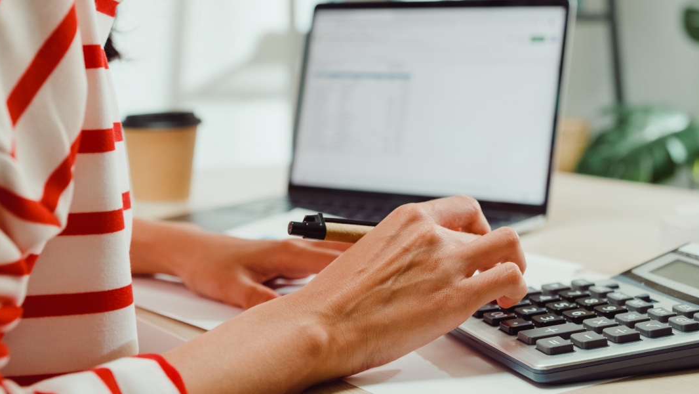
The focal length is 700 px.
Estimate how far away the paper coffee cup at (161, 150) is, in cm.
95.9
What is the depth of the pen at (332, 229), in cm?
47.8
